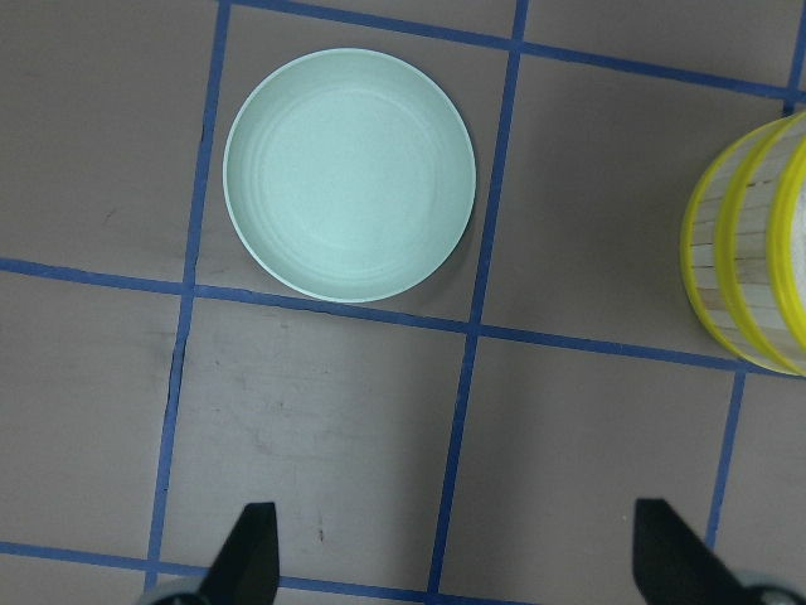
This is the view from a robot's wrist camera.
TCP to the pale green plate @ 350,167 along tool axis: 33.9 centimeters
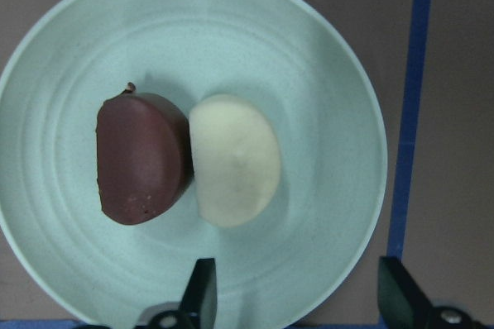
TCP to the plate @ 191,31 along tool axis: 5.1 centimeters
